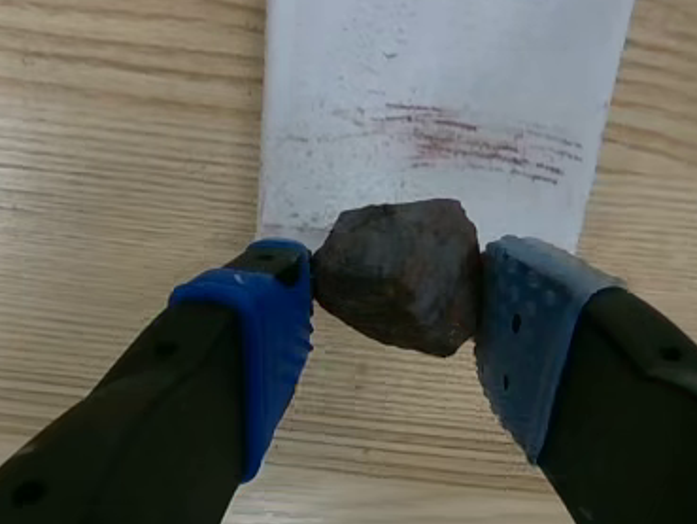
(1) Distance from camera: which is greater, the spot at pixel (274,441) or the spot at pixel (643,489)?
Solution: spot at pixel (274,441)
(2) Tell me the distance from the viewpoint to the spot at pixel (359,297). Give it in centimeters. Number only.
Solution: 13.8
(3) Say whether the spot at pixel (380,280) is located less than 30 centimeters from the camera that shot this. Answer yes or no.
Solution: yes
